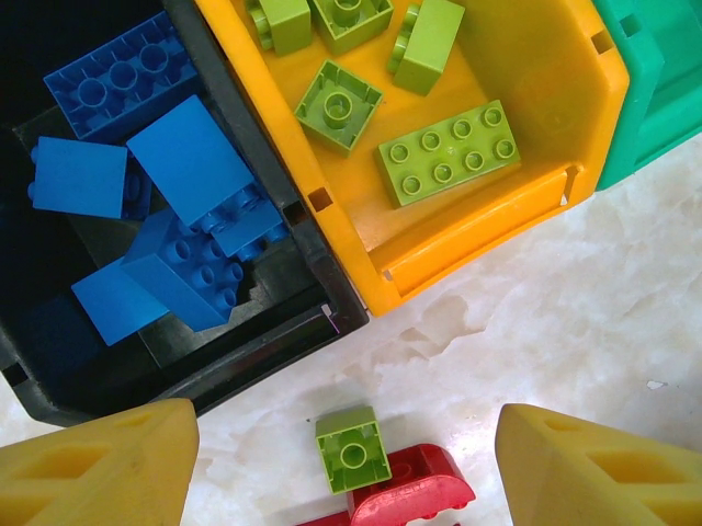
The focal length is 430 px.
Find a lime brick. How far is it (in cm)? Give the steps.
Location: (468, 145)
Opposite edges: (384, 178), (511, 129)
Span in pixels = sqrt((511 - 384)^2 + (178 - 129)^2) = 136 px
Real span ≈ 6.6 cm
Depth = focal length * real span / span in pixels = 430 * 6.6 / 136 = 20.9 cm
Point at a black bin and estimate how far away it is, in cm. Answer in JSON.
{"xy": [69, 378], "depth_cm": 16.1}
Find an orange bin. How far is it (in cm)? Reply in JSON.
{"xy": [544, 57], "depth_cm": 16.9}
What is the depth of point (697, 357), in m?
0.243
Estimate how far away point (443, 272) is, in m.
0.196
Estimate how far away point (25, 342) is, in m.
0.151
